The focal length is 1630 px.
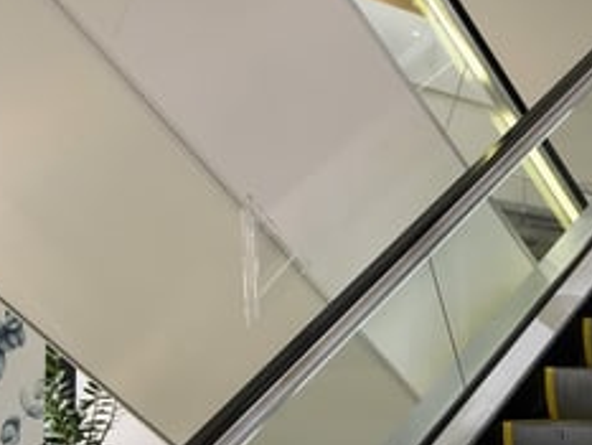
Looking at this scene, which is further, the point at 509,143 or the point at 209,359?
the point at 209,359

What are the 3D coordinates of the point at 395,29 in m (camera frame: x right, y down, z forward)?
(0.46, -0.90, 7.54)

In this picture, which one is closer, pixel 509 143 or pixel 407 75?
pixel 509 143

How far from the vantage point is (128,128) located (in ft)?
20.2

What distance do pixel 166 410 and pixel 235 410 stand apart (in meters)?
3.32

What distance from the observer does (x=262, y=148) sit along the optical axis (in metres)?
6.66

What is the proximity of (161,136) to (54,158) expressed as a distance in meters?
0.40

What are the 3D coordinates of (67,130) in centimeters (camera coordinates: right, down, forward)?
(-83, -33, 607)

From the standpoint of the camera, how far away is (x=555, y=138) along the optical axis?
6.31m

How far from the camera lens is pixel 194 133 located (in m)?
6.33

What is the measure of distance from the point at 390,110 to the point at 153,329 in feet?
4.70

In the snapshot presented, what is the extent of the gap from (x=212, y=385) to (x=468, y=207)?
2.42 meters

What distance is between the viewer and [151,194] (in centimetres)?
645

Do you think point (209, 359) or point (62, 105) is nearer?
point (62, 105)

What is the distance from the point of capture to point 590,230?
6514 millimetres

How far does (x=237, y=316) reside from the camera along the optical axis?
707 centimetres

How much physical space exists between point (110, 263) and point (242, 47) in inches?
40.4

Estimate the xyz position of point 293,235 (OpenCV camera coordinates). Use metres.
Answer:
(-0.01, 0.05, 6.94)

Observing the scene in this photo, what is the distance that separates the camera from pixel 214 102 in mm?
6380

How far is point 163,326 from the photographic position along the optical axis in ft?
23.0

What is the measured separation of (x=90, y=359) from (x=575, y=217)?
216cm
